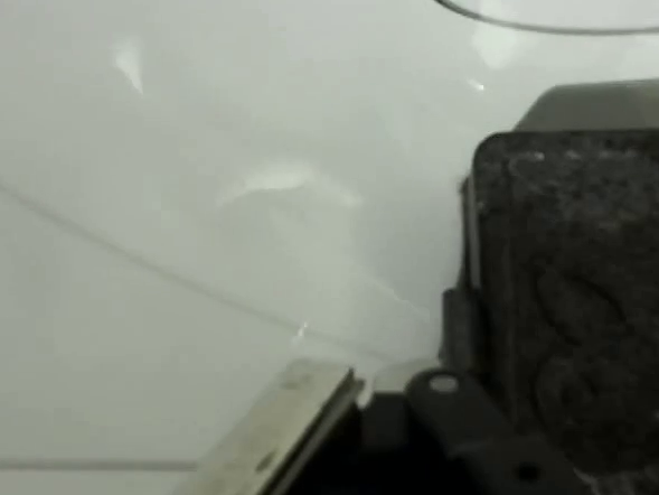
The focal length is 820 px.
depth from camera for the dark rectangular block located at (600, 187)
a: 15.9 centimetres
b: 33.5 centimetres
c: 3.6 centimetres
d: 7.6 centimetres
a
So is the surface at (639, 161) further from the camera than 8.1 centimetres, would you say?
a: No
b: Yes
b
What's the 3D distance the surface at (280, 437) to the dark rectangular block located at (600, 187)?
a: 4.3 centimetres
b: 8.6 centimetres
b
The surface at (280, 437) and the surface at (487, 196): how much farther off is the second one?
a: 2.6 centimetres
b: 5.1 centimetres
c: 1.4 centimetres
b
